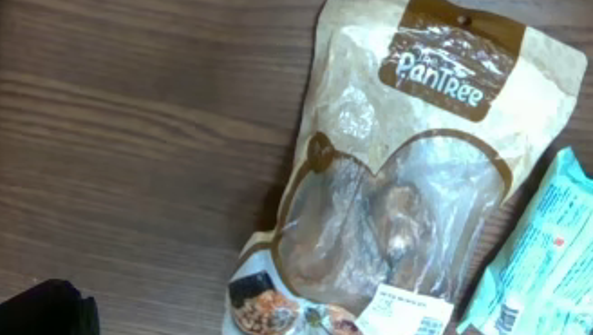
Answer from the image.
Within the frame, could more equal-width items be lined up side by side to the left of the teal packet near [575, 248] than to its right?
Yes.
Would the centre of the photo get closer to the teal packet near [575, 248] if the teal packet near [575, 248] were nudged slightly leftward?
Yes.
